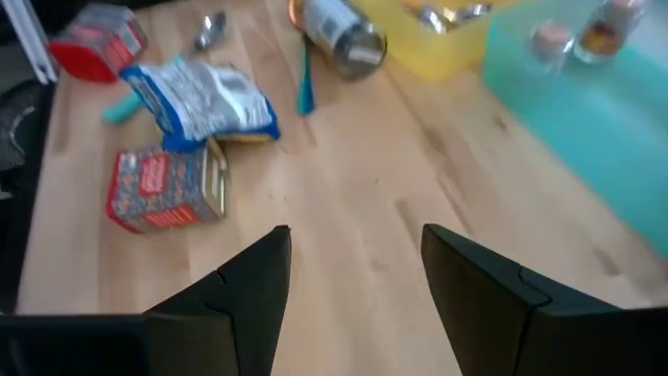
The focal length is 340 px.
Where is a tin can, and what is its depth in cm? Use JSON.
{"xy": [168, 187], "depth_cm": 26.6}
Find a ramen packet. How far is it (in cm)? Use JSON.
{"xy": [205, 100], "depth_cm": 30.2}
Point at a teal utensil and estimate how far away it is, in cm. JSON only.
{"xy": [305, 99], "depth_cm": 36.0}
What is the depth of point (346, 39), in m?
0.331
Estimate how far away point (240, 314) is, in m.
0.063
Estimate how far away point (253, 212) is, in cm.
29.7
